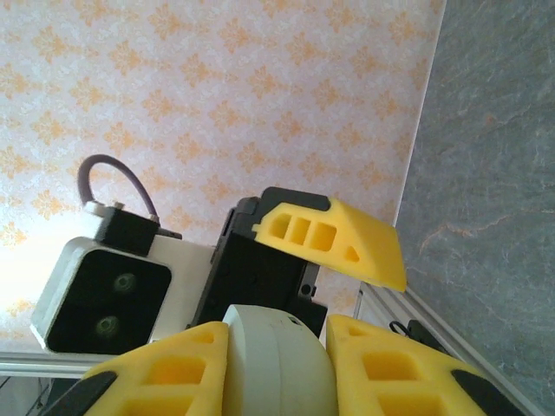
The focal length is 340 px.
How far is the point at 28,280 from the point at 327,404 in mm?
790

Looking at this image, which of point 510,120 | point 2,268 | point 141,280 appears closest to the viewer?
point 141,280

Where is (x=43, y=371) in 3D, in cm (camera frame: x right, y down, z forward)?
(-46.8, 32.8, 66.3)

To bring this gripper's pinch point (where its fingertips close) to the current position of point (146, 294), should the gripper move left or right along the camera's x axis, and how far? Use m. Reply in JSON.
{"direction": "left", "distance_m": 0.058}

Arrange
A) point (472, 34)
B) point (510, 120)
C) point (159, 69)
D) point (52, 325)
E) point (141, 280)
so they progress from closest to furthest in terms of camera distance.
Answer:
point (52, 325), point (141, 280), point (510, 120), point (472, 34), point (159, 69)

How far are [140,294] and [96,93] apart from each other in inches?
22.92

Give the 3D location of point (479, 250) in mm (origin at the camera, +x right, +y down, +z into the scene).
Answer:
(247, 56, 417)

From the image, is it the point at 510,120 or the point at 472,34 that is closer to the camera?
the point at 510,120

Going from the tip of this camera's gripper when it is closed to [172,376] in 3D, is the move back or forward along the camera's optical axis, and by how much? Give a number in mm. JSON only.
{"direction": "back", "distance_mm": 21}

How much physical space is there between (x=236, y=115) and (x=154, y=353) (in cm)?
60.7

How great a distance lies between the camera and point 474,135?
0.45 meters

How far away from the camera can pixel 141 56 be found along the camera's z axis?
59.7 centimetres

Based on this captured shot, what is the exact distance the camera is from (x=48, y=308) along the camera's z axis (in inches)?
4.94

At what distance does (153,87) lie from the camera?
0.61 meters

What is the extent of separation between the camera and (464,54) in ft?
1.62

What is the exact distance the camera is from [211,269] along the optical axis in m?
0.17

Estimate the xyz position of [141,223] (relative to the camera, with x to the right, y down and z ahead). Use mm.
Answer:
(-63, 8, 153)

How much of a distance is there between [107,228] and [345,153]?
0.59 m

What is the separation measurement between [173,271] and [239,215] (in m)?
0.04

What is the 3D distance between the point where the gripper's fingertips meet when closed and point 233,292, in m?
0.08

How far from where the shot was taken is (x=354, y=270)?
11.6cm

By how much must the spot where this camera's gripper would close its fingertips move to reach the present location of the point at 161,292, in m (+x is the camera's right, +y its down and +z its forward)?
(-0.053, 0.004, 0.057)

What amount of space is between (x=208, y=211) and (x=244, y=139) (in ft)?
0.52

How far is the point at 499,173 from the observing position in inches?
15.81

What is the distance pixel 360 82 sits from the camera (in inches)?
25.80

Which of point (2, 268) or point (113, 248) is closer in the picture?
point (113, 248)

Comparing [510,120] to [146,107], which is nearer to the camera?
[510,120]
